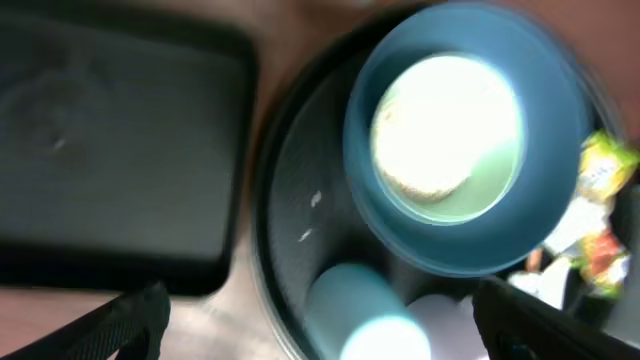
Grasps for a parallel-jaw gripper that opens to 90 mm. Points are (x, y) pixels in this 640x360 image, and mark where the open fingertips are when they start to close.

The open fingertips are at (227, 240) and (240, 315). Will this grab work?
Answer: No

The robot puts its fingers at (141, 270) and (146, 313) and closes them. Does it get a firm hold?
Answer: No

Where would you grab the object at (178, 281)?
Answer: [[197, 263], [201, 305]]

